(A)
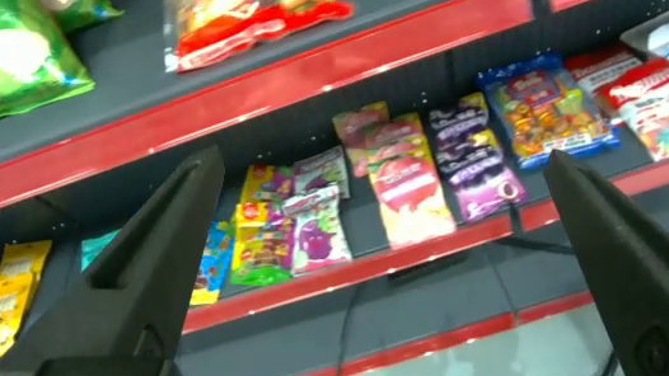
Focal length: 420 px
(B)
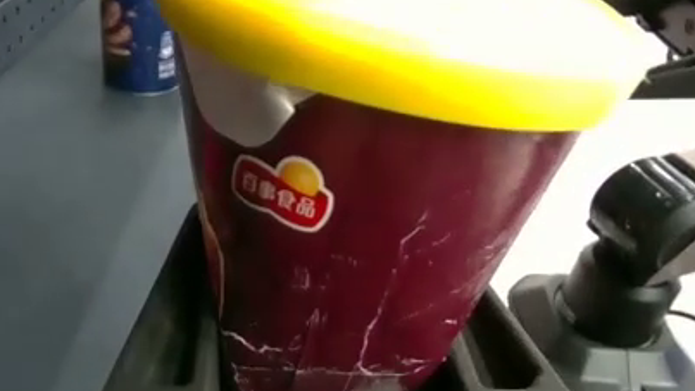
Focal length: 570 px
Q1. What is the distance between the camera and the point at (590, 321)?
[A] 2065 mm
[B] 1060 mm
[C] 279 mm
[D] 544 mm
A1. [D] 544 mm

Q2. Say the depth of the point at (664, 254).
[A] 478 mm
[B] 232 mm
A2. [A] 478 mm

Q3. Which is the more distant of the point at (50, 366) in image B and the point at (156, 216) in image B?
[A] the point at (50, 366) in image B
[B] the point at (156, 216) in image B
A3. [B] the point at (156, 216) in image B

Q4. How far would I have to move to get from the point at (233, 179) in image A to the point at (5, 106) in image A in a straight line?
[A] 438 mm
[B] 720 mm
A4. [A] 438 mm

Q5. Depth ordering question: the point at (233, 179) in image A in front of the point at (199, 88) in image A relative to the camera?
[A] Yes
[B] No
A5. [B] No

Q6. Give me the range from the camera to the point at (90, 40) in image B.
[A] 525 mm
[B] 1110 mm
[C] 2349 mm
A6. [A] 525 mm

